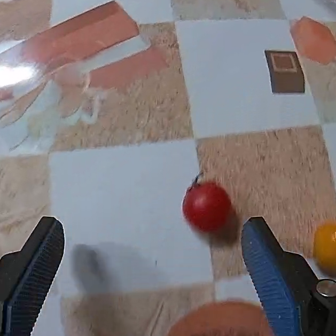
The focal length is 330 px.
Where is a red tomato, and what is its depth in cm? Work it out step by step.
Position in the image: (207, 207)
Edge pixels: (196, 228), (218, 184)
Apparent size = sqrt((218 - 196)^2 + (228 - 184)^2) = 49 px
True size: about 2.0 cm
Distance from the camera = focal length * true size / apparent size = 330 * 2.0 / 49 = 13.5 cm
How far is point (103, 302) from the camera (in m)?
0.125
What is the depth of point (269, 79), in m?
0.157
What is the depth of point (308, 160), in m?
0.145
